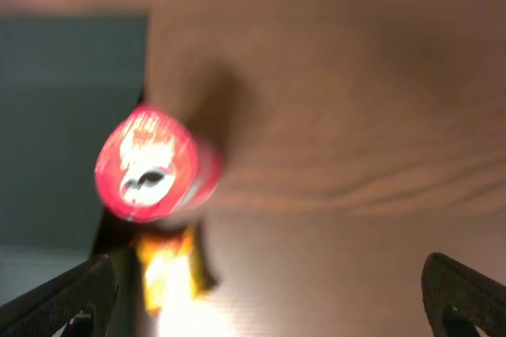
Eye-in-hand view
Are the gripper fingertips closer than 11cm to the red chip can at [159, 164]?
No.
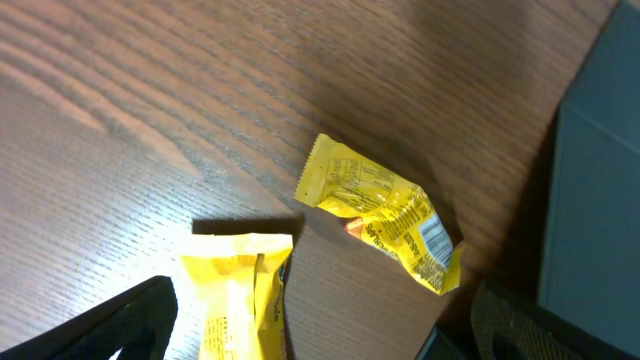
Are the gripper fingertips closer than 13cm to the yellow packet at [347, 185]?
Yes.
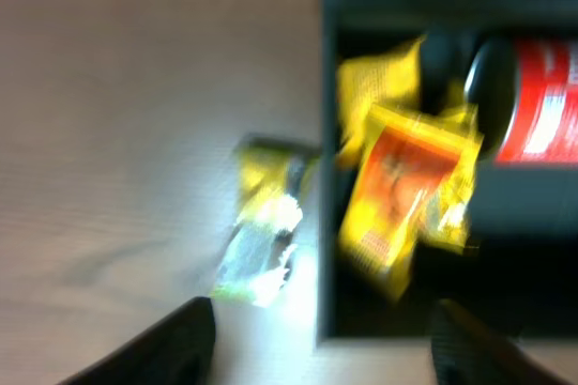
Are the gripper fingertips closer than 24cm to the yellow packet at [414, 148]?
Yes.
